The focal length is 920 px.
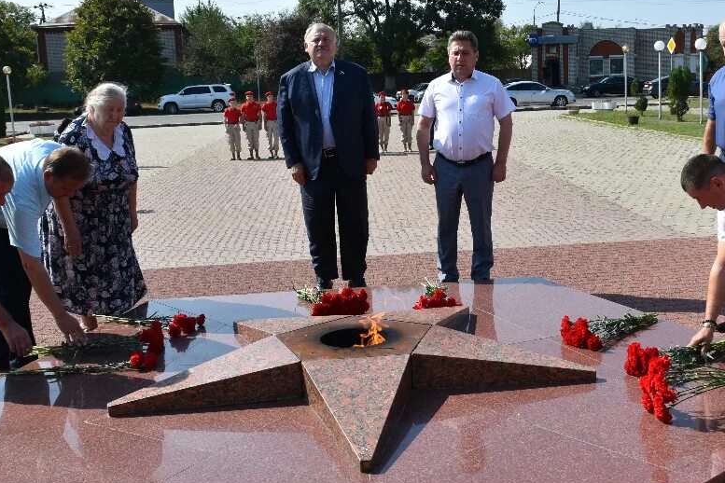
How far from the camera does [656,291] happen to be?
22.5 feet

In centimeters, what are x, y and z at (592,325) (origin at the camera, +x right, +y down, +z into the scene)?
(121, 45, 480)

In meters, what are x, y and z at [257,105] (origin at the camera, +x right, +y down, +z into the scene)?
(-2.31, -3.04, 20.85)

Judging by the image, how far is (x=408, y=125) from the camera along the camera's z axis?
21.2m

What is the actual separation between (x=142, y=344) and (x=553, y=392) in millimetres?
2112

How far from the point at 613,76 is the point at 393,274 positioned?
42398mm

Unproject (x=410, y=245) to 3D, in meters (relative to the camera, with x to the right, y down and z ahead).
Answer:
(0.49, 0.04, 9.46)

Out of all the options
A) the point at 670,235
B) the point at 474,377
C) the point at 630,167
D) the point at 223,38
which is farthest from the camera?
the point at 223,38

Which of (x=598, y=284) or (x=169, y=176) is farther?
(x=169, y=176)

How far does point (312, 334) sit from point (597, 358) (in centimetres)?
137

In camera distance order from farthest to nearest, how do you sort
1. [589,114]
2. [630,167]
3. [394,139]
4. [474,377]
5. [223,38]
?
1. [223,38]
2. [589,114]
3. [394,139]
4. [630,167]
5. [474,377]

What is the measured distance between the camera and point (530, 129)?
89.2 ft

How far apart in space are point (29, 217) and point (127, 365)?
2.89 feet

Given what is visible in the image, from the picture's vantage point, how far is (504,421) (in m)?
3.65

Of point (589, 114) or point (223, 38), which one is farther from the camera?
point (223, 38)

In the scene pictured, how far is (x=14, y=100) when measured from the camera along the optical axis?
2025 inches

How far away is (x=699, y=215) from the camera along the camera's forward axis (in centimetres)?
1064

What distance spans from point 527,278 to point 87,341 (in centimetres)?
280

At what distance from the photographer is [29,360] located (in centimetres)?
524

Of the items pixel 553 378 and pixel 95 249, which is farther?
pixel 95 249

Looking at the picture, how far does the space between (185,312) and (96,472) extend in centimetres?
223

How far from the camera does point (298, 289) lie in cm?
631

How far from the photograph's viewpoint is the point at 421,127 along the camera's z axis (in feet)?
21.0
